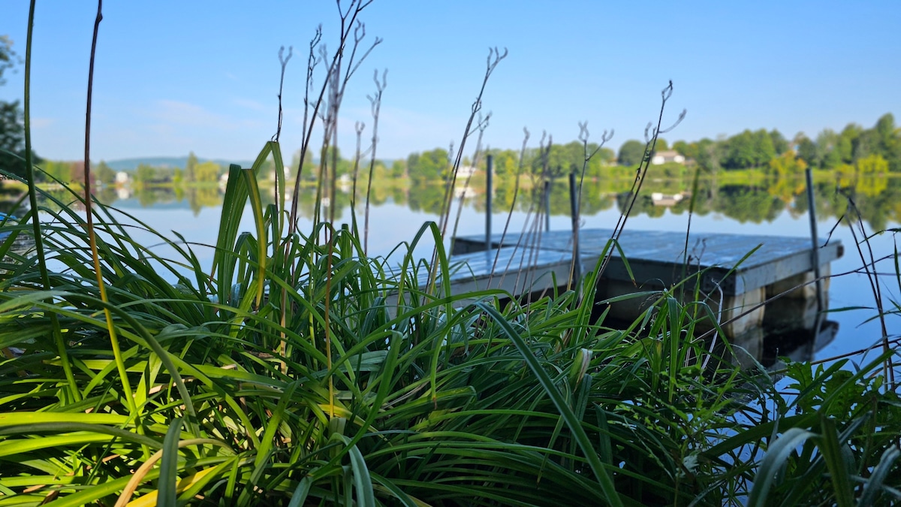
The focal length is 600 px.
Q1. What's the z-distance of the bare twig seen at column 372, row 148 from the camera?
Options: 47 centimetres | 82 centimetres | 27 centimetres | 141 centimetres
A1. 141 centimetres

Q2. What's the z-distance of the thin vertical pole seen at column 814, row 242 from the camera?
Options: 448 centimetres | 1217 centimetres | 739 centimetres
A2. 448 centimetres

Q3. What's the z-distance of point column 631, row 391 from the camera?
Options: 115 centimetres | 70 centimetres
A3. 115 centimetres

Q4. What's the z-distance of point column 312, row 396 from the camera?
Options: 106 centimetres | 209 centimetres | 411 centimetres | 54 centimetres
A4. 106 centimetres

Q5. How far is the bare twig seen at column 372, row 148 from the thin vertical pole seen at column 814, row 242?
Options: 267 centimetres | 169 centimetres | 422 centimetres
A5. 422 centimetres

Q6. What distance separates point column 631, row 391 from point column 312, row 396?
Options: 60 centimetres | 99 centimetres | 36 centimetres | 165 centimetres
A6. 60 centimetres

